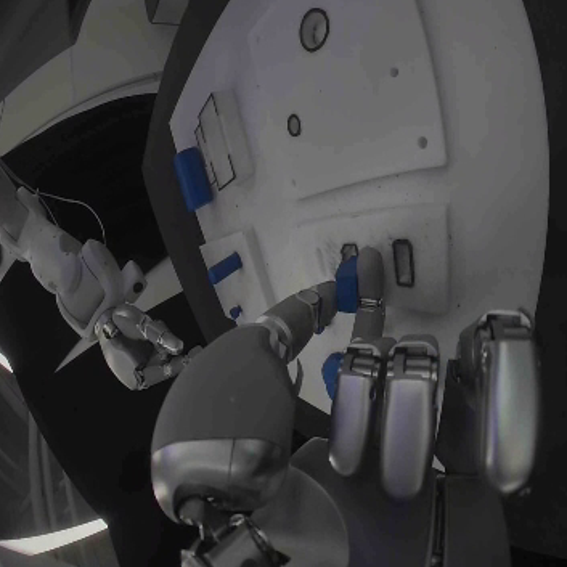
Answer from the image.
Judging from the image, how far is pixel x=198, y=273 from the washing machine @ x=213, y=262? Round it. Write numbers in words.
Not in the image
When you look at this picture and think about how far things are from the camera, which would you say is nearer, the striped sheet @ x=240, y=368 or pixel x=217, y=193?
Not in the image
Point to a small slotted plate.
x=421, y=243
